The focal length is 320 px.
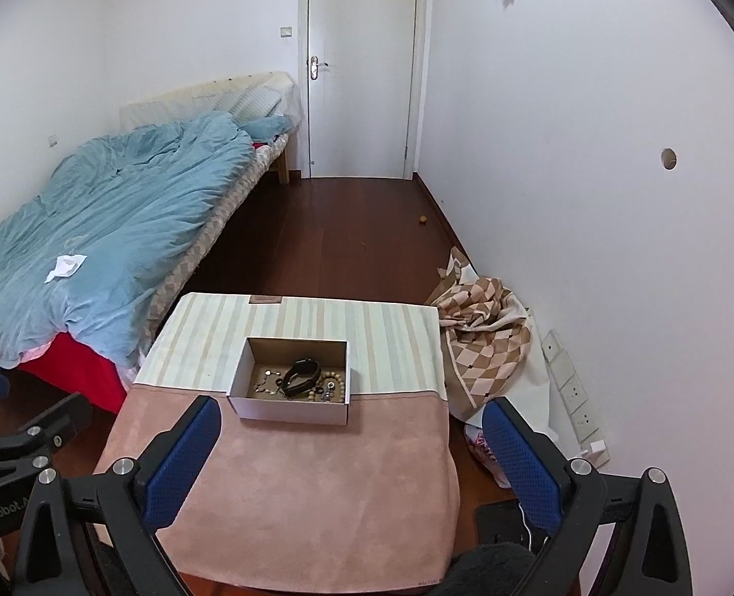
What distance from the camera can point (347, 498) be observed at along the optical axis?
1.255ft

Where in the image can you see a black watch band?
(301, 373)

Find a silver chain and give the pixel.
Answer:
(263,384)

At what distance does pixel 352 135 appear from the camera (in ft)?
7.607

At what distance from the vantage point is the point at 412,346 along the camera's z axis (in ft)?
2.004

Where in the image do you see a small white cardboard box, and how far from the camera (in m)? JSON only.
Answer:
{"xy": [292, 414], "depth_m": 0.447}

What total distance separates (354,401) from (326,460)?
11.7 centimetres

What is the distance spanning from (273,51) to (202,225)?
184.6 centimetres

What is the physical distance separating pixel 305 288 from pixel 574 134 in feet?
4.079

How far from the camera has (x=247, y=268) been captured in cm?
152.7

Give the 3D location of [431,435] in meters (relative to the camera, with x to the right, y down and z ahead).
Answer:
(0.105, 0.220, 0.467)

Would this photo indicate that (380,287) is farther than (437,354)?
Yes

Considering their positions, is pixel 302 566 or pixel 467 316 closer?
pixel 302 566

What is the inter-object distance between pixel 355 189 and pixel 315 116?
688 mm

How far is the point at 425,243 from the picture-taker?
1.796m

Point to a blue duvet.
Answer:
[108,227]

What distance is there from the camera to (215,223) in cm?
99.6

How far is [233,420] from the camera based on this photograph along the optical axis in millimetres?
459

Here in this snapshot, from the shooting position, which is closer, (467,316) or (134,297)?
(134,297)

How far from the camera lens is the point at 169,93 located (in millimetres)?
1766

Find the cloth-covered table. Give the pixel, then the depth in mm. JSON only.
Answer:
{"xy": [302, 493], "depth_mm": 382}

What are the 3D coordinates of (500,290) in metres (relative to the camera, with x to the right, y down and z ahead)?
(0.477, -0.028, 1.056)

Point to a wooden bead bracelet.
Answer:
[336, 385]
